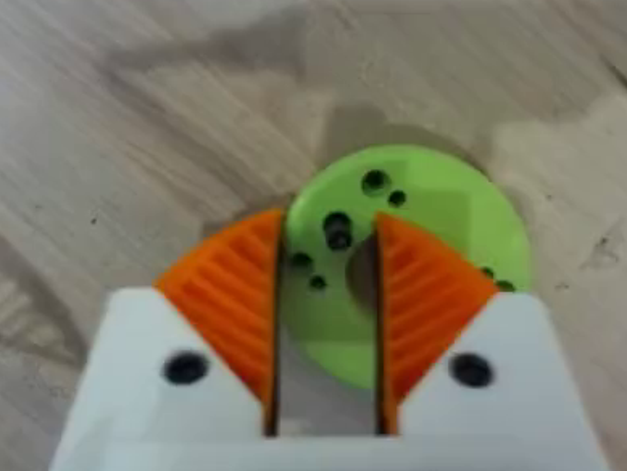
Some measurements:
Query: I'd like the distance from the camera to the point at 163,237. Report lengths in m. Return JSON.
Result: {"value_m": 0.222}
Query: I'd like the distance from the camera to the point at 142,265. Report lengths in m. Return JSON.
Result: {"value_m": 0.226}
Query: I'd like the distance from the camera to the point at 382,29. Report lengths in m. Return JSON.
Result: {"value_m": 0.199}
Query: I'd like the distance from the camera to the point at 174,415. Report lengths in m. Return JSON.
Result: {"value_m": 0.127}
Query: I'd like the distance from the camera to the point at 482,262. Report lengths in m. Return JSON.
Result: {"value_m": 0.191}
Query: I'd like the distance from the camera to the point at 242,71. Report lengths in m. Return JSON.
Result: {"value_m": 0.205}
